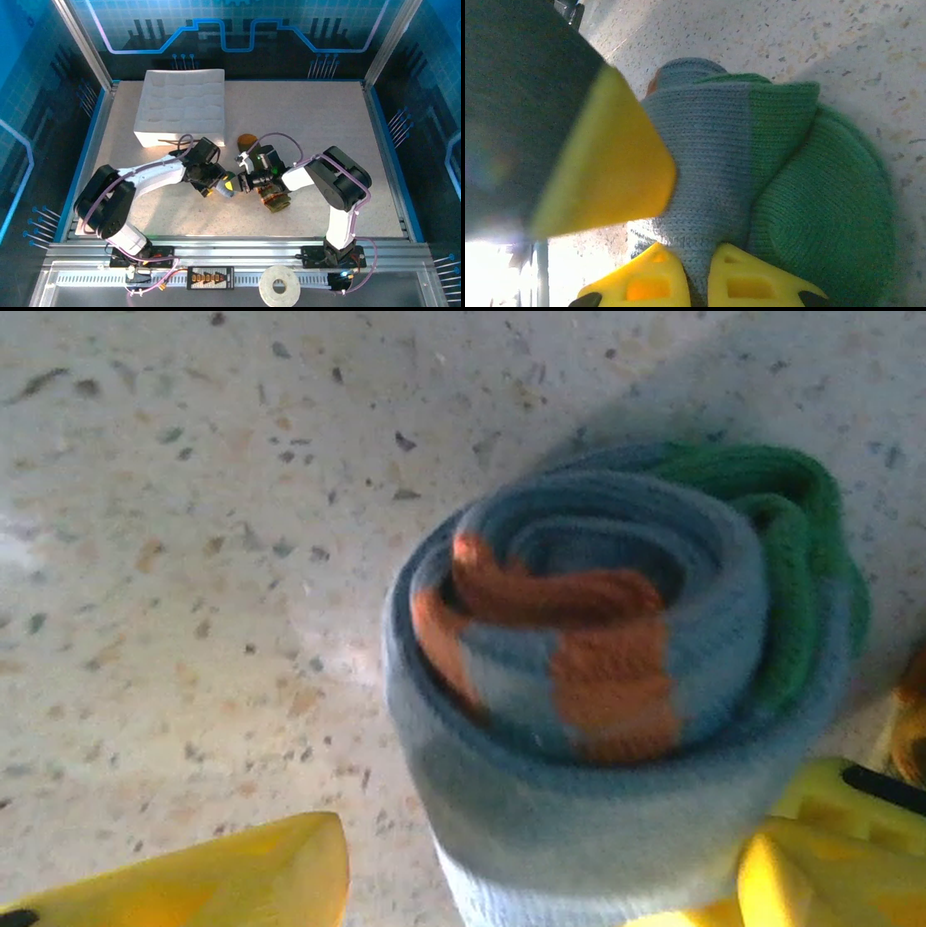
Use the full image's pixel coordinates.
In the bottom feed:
**what's the in-plane offset to the grey-blue sock at [583, 715] from the tool tip's line**
0 cm to the right / 3 cm up.

